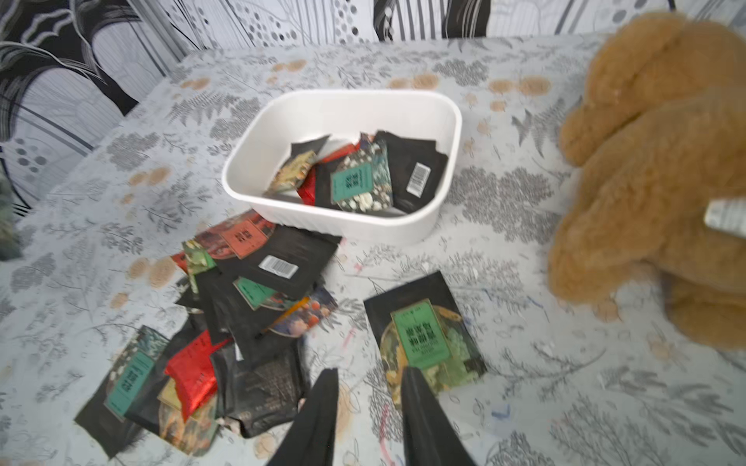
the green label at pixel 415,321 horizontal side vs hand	right
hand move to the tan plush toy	right by 22.5 centimetres, up by 10.6 centimetres, forward by 16.7 centimetres
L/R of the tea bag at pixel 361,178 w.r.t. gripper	left
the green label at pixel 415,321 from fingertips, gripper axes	right by 4.0 centimetres, down by 8.2 centimetres, forward by 11.3 centimetres
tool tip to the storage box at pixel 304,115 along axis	32.5 centimetres
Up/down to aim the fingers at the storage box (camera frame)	up
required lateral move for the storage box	left
